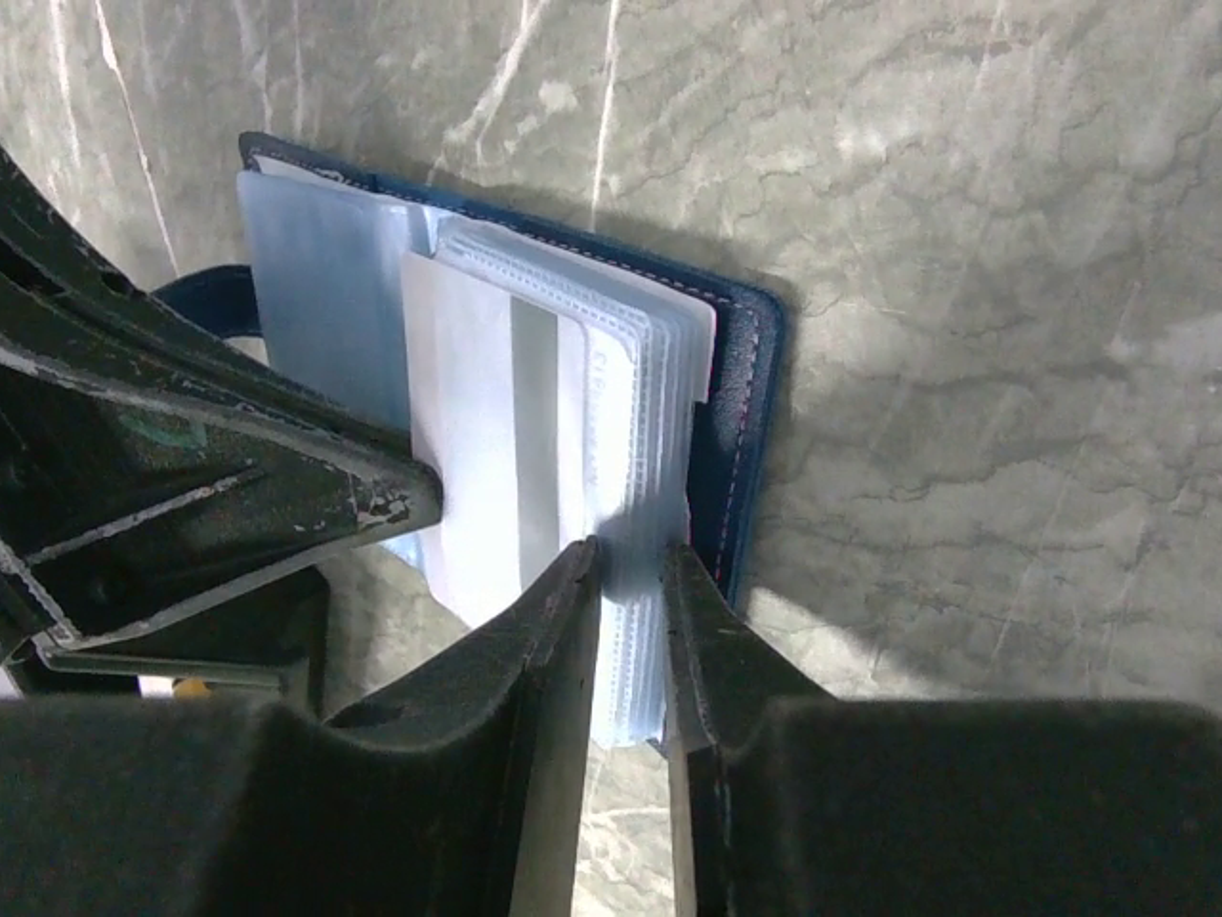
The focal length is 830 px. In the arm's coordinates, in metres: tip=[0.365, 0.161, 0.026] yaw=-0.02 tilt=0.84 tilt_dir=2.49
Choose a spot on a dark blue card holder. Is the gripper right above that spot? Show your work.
Dark blue card holder: at (209, 297)
Spot straight below the gripper: (628, 558)
Gap right in the picture: about -0.151 m
Gap up in the picture: about 0.026 m
Picture right, in the arm's axes = (cos(yaw), sin(yaw)) = (cos(-0.02), sin(-0.02)) = (1.000, -0.020)
Picture up, in the arm's axes = (-sin(yaw), cos(yaw)) = (0.020, 1.000)
Move = gap right * picture right + gap up * picture up = -0.151 * (1.000, -0.020) + 0.026 * (0.020, 1.000) = (-0.150, 0.029) m
Goal = tip + move = (0.365, 0.161) + (-0.150, 0.029) = (0.215, 0.190) m
Distance to move = sqrt((-0.150)^2 + 0.029^2) = 0.153 m
Lined up (within 0.02 m)? 0.153 >= 0.02, so no
